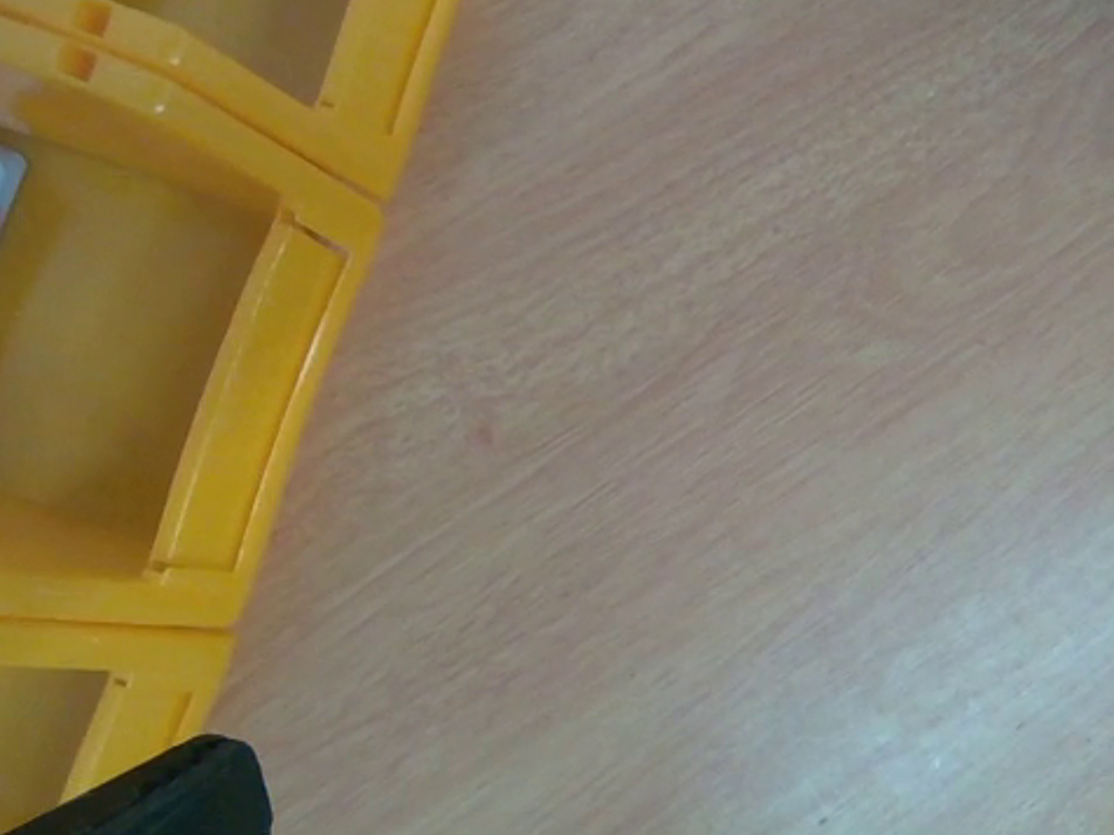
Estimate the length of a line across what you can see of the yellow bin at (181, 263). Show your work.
Real span: about 12.4 cm
Edges: (161, 78), (161, 623)
Span in the image = 623 - 78 = 545 px
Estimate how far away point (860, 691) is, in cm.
29.7
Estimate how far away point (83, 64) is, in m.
0.188
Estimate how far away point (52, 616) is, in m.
0.200
